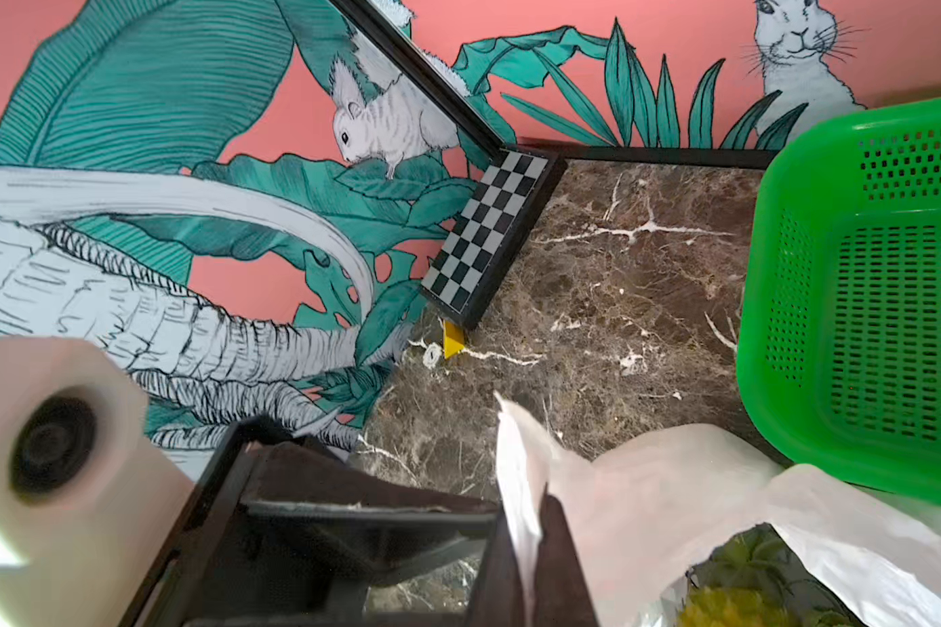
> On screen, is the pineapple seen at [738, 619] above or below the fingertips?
below
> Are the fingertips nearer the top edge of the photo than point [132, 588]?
yes
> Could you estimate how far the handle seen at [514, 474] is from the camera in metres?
0.094
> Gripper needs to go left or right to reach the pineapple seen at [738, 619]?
right
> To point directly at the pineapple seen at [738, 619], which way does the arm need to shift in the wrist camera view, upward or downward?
down
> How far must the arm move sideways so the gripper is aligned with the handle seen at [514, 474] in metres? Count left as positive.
0.002
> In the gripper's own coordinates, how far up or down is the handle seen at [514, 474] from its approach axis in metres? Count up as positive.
0.009
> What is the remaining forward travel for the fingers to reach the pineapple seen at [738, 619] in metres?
0.105
